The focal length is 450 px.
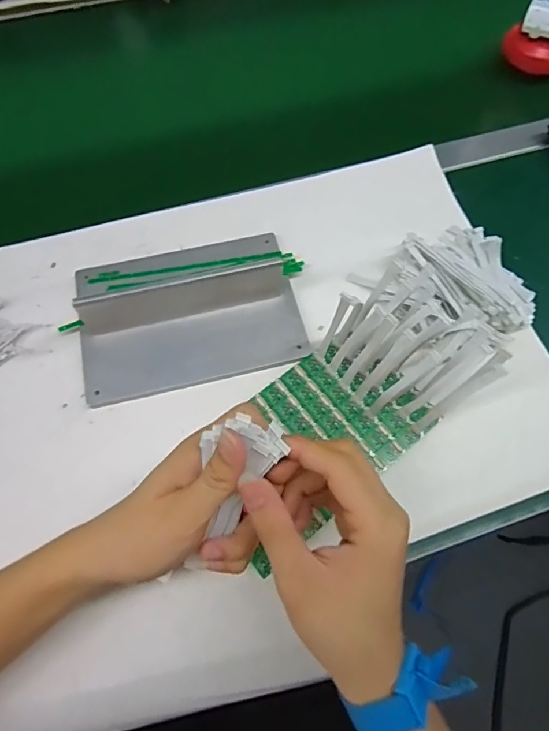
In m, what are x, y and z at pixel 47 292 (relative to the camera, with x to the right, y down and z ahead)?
(-0.218, -0.071, 0.420)

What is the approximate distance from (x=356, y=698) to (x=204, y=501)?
0.129 meters

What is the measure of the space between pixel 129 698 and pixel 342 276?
38.9 cm

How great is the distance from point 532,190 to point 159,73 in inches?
22.24

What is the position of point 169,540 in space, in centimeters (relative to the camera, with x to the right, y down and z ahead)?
(-5.7, 9.4, 24.8)

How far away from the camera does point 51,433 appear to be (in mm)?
375

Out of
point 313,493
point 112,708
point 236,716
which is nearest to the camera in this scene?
point 313,493

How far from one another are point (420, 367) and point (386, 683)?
0.207 metres

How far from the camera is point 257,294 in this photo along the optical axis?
1.356 feet

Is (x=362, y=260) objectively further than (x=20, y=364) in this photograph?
Yes

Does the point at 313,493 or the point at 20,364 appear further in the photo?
the point at 20,364

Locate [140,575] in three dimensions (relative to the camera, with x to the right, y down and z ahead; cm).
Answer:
(-7.3, 11.3, 24.8)

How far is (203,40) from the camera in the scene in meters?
0.650

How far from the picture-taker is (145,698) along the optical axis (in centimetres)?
34.2

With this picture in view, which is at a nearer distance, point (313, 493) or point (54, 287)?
point (313, 493)

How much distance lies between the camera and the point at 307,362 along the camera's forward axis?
391 millimetres

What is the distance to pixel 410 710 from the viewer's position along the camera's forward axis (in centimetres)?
24.3

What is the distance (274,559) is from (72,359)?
0.256m

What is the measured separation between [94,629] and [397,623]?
21.4cm

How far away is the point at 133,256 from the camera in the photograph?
1.419ft

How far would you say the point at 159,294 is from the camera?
1.291ft

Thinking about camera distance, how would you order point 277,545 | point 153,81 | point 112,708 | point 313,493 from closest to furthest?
1. point 277,545
2. point 313,493
3. point 112,708
4. point 153,81

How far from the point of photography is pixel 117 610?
0.340 metres
